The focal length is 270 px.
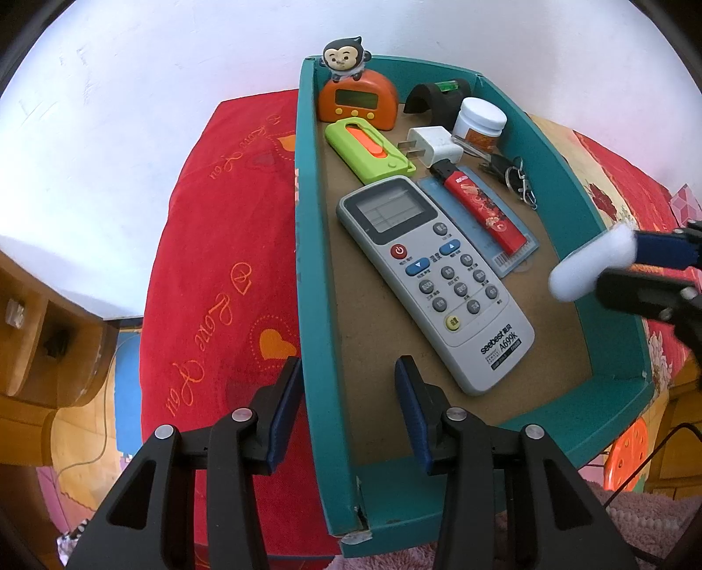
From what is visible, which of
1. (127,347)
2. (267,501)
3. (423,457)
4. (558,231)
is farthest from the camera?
(127,347)

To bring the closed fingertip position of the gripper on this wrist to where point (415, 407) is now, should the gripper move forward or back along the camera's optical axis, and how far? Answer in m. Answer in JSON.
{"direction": "back", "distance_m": 0.048}

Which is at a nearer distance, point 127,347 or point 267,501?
point 267,501

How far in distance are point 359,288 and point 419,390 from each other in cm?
6.8

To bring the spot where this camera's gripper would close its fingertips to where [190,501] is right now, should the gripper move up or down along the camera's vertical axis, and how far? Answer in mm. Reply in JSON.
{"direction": "down", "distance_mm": 25}

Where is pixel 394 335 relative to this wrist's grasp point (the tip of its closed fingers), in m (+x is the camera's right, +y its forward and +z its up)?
(0.021, 0.003, 0.015)

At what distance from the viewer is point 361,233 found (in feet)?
0.456

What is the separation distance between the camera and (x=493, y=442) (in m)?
0.064

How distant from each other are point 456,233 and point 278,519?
0.580 ft

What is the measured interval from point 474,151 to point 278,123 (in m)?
0.179

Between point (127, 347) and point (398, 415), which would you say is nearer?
point (398, 415)

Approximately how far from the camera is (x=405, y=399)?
0.314ft

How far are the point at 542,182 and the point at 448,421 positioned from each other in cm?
19.5

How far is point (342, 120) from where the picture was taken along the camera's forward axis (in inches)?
7.19

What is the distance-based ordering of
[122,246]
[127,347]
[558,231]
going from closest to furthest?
1. [558,231]
2. [122,246]
3. [127,347]

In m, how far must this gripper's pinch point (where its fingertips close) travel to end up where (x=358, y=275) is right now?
0.048

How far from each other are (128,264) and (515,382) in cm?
78.7

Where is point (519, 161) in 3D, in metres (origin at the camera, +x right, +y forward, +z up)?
(0.142, 0.177, 0.114)

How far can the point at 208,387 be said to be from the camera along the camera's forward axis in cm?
12.6

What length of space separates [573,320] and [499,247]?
0.075m

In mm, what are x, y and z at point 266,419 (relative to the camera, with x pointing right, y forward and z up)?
(-26, 74, -38)

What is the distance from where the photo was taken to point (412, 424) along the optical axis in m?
0.083

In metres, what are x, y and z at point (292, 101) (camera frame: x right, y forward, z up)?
(-0.065, 0.235, 0.211)

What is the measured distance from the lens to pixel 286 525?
0.314 feet

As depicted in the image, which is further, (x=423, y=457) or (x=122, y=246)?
(x=122, y=246)

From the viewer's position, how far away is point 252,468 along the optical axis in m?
0.061

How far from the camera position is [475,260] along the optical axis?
129mm
